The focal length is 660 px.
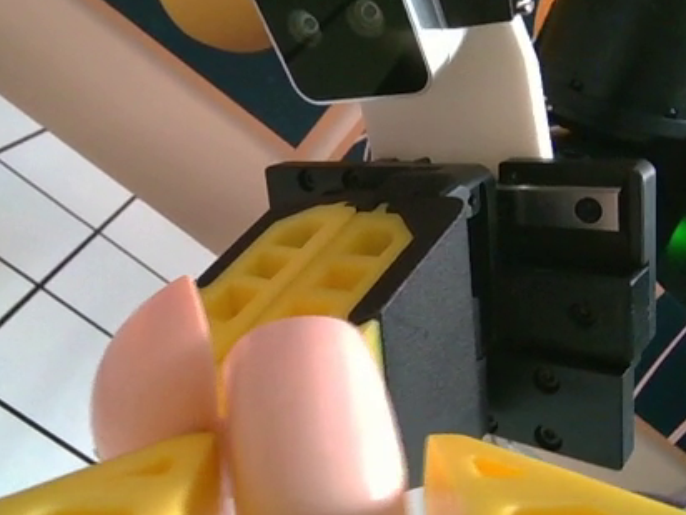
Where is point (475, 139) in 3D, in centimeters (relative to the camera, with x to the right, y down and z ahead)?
(3.4, -3.0, 16.8)

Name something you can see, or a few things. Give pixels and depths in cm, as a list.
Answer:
- case [308,422]: 7.6 cm

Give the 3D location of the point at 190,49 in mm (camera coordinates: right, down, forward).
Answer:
(-148, -202, 624)

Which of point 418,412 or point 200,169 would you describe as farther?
point 200,169

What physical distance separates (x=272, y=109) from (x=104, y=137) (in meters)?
0.176

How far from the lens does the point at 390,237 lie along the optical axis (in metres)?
0.138

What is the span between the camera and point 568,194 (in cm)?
15.1

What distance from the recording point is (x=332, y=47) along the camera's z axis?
15.3 centimetres

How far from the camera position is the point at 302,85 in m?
0.167

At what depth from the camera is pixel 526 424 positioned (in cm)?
16.2

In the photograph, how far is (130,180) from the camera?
0.669 metres

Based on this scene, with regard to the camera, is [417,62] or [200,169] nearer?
[417,62]

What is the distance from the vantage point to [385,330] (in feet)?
0.383

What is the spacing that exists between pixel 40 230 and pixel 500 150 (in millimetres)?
398

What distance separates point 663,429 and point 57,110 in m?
0.741

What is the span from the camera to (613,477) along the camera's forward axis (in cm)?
78.8

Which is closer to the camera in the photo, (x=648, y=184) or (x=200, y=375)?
(x=200, y=375)

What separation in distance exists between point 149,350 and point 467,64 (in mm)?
107
